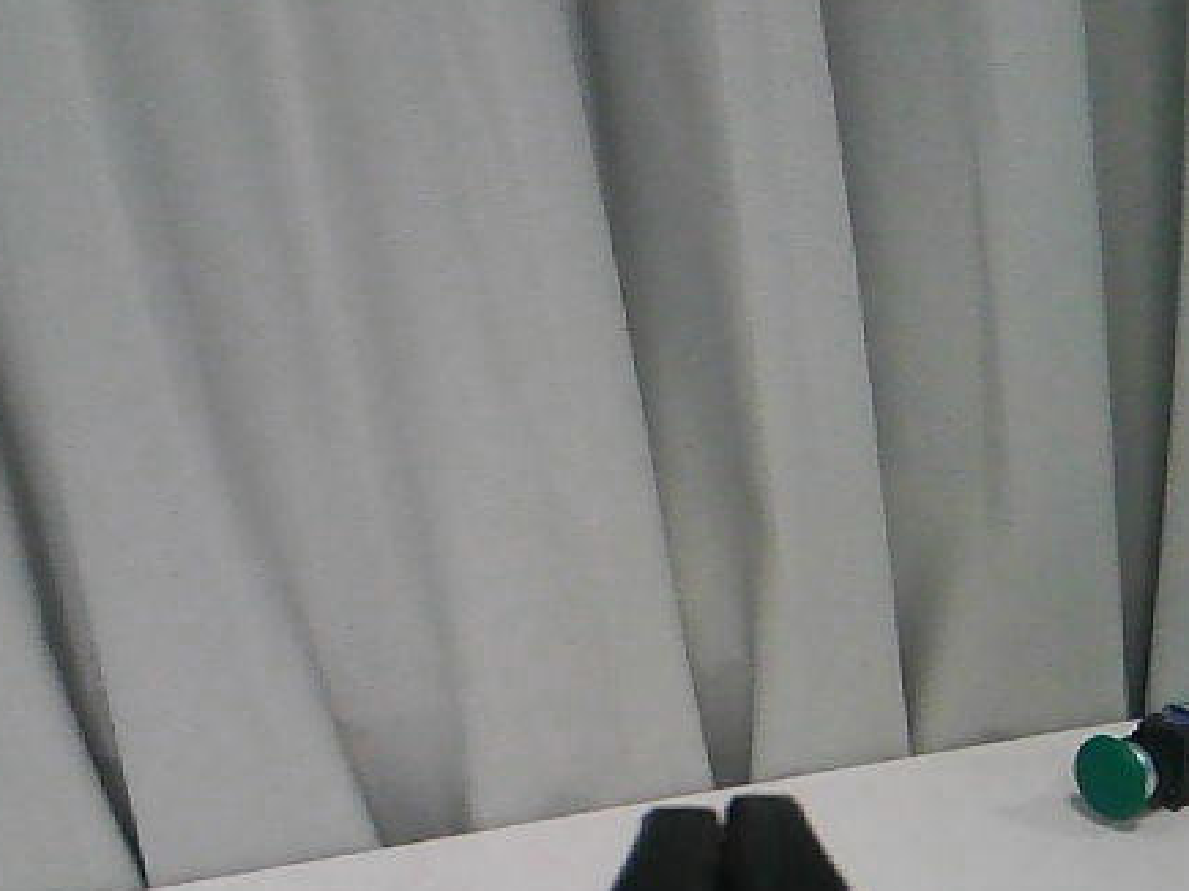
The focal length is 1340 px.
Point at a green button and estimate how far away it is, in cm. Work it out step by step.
Position in the image: (1113, 769)
Opposite edges: (1075, 777), (1154, 777)
Size in pixels = 1154 - 1075 = 79 px
Real size ≈ 3.5 cm
Depth = focal length * real size / size in pixels = 1340 * 3.5 / 79 = 59.4 cm
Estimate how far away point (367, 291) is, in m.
0.573
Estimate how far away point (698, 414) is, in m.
0.630
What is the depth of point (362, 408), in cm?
59.1
